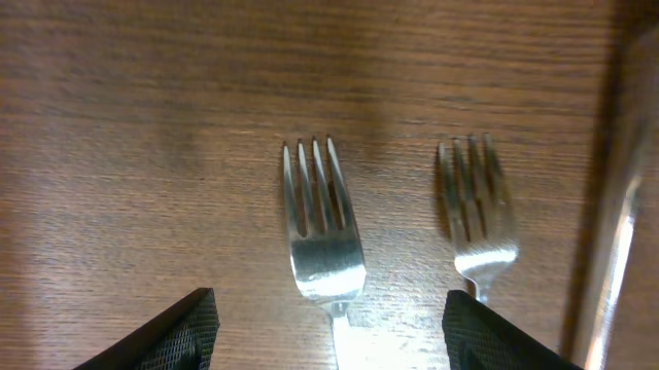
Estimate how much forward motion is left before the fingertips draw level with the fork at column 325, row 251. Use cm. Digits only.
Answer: 2.7
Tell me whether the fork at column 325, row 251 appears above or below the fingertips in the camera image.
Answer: above
